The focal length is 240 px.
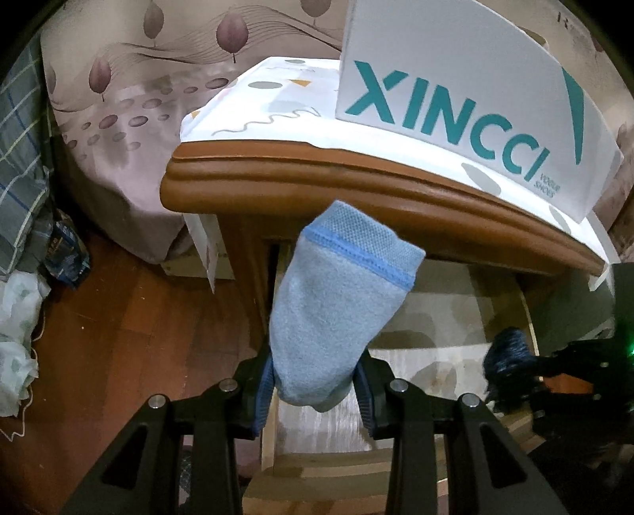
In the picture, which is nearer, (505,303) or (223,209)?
(223,209)

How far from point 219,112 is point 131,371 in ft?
1.961

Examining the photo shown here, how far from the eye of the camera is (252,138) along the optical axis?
106 mm

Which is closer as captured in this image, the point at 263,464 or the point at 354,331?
the point at 354,331

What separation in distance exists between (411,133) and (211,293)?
0.566 meters

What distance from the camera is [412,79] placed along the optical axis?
0.099 m

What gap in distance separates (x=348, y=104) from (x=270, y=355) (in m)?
0.144

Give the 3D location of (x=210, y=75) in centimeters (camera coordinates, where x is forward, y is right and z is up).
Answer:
(30.7, -18.9, 36.5)

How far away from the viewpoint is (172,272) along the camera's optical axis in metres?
0.570

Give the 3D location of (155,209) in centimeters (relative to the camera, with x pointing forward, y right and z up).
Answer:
(39.1, -30.6, 12.3)

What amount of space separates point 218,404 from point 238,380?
1.4cm

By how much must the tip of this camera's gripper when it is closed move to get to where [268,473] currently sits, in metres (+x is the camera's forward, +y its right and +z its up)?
(0.015, -0.036, -0.127)

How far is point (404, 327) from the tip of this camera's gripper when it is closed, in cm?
21.2

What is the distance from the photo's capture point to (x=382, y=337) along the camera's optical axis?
0.292 metres

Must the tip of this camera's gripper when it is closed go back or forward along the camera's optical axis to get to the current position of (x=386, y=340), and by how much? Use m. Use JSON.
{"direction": "forward", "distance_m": 0.159}

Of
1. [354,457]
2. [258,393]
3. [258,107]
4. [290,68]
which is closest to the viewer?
[258,393]

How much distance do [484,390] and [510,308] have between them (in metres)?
0.135

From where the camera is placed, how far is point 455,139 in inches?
4.90

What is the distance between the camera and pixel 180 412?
6.5 cm

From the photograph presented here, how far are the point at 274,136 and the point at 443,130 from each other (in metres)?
0.109

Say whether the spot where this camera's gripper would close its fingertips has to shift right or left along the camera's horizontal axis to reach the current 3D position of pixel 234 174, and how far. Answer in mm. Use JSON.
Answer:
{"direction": "left", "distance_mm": 36}

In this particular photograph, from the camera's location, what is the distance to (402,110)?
0.387 feet

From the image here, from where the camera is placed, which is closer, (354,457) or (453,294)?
(354,457)

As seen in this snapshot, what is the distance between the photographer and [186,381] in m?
0.450

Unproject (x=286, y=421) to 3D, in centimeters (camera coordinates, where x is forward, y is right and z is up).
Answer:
(22.7, -2.9, -16.0)

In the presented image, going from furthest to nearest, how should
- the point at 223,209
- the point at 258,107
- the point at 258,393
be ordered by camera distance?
the point at 258,107, the point at 223,209, the point at 258,393

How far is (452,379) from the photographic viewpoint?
0.265 m
